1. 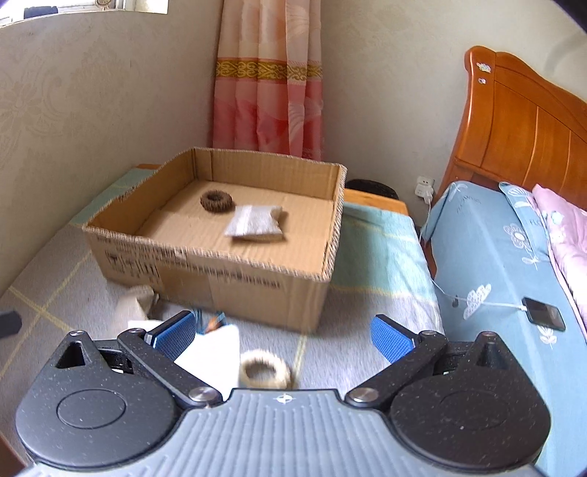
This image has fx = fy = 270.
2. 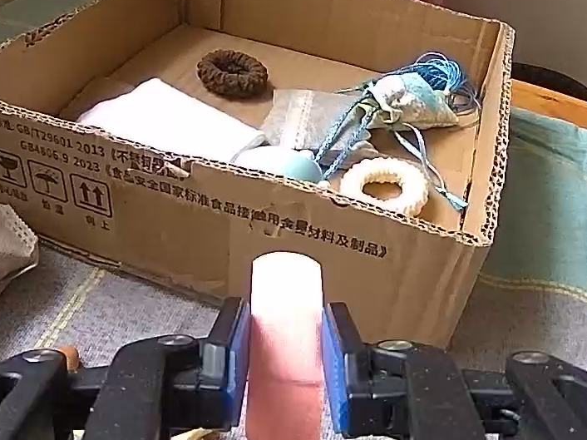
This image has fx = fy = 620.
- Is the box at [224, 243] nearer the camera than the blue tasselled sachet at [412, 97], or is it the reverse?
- The box is in front.
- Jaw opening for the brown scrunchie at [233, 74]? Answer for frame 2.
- 4.6 centimeters wide.
